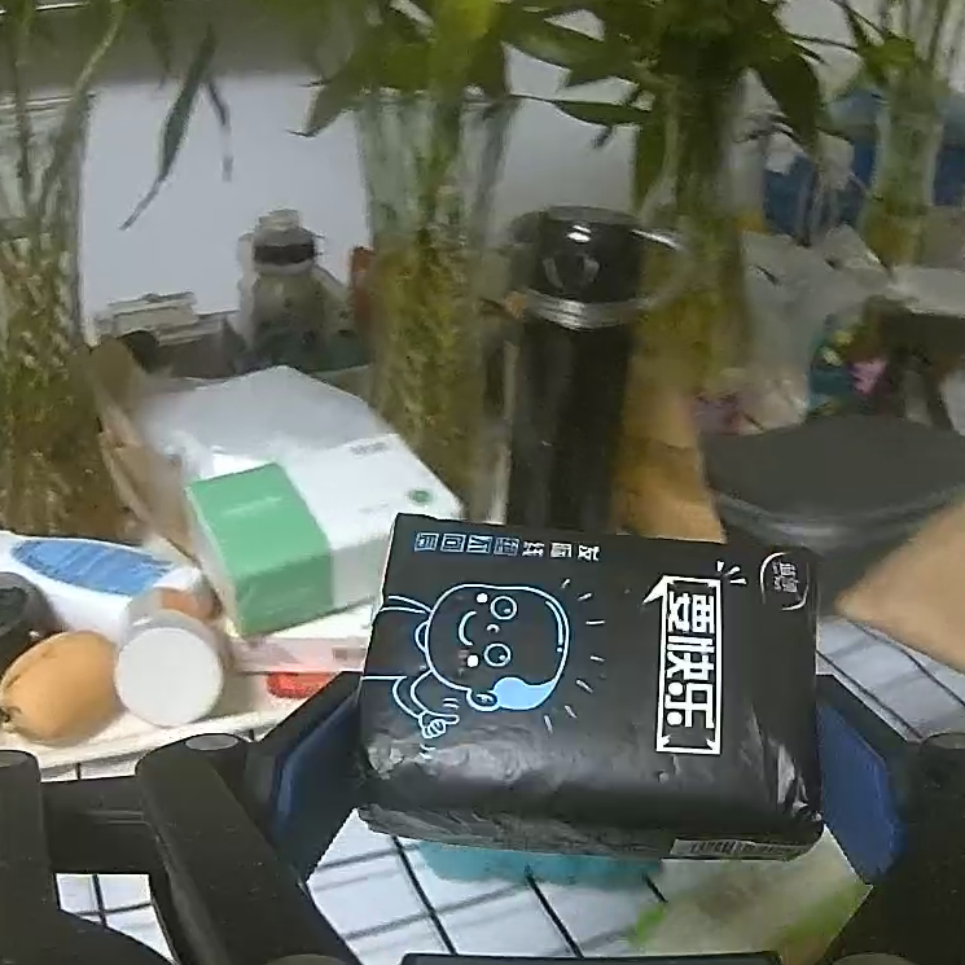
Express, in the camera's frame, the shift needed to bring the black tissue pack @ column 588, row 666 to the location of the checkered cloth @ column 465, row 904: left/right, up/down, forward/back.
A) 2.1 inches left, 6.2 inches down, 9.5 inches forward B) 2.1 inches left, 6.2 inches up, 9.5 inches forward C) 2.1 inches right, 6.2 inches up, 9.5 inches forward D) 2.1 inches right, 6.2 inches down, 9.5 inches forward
A)
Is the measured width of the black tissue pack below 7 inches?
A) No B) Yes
B)
